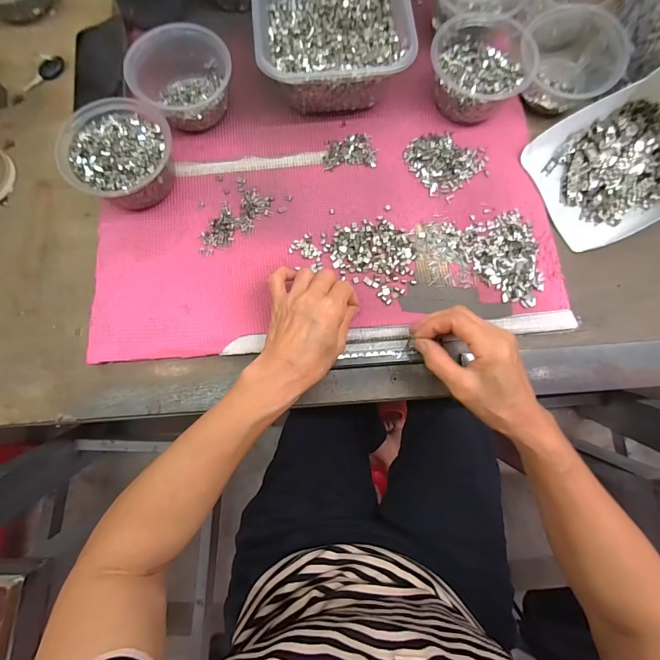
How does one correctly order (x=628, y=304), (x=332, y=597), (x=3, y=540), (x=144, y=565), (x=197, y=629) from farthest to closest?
(x=3, y=540) → (x=197, y=629) → (x=628, y=304) → (x=332, y=597) → (x=144, y=565)

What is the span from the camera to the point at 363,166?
1.407 feet

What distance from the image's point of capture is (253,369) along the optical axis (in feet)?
1.02

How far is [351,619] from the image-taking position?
0.965ft

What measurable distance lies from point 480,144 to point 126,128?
1.333 feet

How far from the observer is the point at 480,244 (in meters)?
0.40

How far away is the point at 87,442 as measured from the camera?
862mm

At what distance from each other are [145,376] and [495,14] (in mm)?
568

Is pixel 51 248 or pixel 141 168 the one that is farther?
pixel 51 248

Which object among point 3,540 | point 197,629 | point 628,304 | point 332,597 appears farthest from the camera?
point 3,540

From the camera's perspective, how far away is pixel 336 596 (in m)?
0.36

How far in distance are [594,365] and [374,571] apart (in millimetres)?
333

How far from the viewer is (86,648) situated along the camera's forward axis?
22.8 centimetres

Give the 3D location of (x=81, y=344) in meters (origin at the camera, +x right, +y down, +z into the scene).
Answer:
(-0.275, 0.016, 0.392)

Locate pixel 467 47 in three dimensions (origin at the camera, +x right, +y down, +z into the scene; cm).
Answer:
(16.6, -34.0, 42.7)

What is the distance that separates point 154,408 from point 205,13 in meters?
0.52

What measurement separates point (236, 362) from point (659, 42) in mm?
569

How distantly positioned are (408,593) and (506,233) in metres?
0.41

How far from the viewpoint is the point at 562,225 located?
1.380 ft

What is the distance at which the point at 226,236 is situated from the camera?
0.41 m

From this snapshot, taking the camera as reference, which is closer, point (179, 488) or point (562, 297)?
point (179, 488)

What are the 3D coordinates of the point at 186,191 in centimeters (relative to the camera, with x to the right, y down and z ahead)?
(-17.0, -16.5, 42.1)
